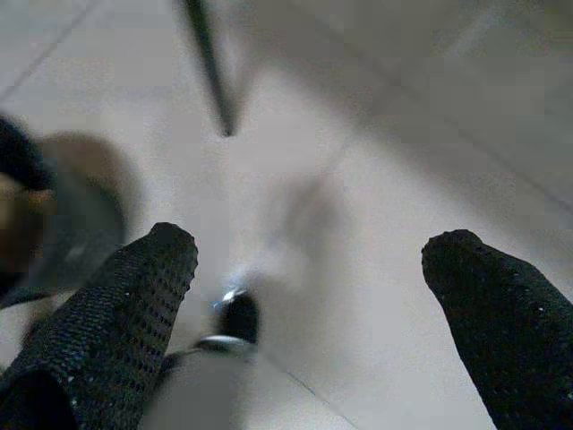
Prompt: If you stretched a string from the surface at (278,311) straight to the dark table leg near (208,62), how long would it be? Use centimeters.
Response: 39.3 cm

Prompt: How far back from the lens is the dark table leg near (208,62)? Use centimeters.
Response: 42.5 cm

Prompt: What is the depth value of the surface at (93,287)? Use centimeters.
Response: 6.8 cm

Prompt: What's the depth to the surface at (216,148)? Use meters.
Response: 0.643 m

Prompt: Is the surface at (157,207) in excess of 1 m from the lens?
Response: no

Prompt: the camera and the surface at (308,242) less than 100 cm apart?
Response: yes

